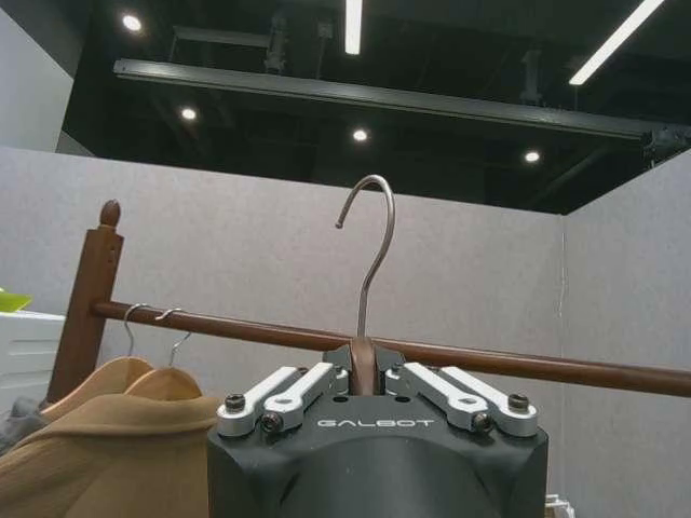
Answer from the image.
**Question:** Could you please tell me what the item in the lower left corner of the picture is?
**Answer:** It is a tan garment on a hanger.

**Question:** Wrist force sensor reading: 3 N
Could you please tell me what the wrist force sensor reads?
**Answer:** It reads 3 N.

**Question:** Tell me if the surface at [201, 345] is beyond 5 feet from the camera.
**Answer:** Yes.

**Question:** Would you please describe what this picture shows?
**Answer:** A black robot gripper holds a hanger with a metal hook near a brown clothes rail, where a tan garment hangs on the left.

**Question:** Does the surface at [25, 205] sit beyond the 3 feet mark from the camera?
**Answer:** Yes.

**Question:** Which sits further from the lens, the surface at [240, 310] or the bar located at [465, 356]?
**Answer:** surface at [240, 310]

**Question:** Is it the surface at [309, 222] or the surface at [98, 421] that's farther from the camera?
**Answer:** surface at [309, 222]

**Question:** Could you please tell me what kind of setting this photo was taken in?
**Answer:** It is an indoor space with pale grey walls and a dark ceiling with lights.

